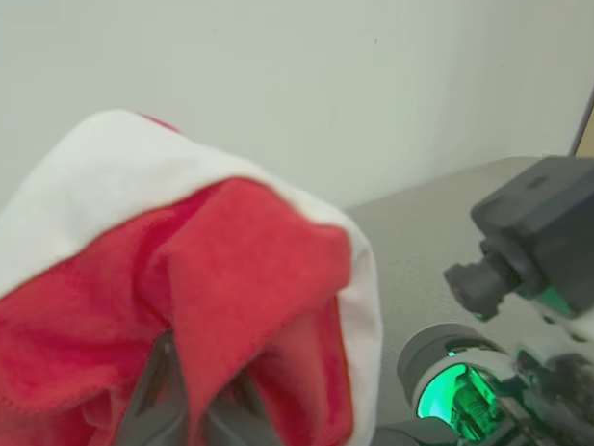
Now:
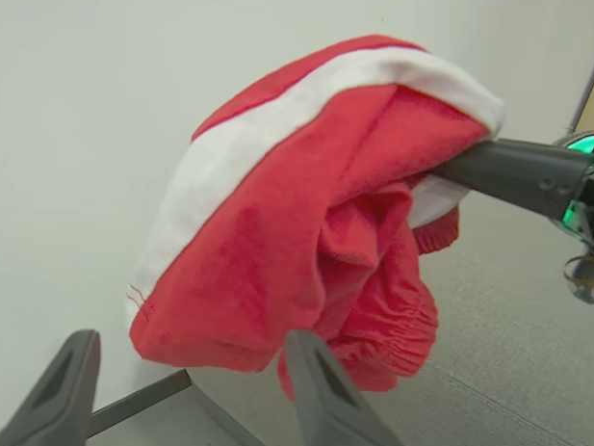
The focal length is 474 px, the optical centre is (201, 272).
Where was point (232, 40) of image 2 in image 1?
[232, 71]
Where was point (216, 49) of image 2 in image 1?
[217, 80]
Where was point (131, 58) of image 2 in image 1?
[136, 92]
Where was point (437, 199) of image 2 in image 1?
moved
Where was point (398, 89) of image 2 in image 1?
moved
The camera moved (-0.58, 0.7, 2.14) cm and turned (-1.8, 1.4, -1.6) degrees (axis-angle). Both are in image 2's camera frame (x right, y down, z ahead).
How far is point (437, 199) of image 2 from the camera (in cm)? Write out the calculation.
Same point in image 1: it moved, so can't triangulate
Estimated depth ≈ 23.1 cm
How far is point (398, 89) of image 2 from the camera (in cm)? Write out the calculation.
Same point in image 1: it moved, so can't triangulate
Estimated depth ≈ 19.0 cm
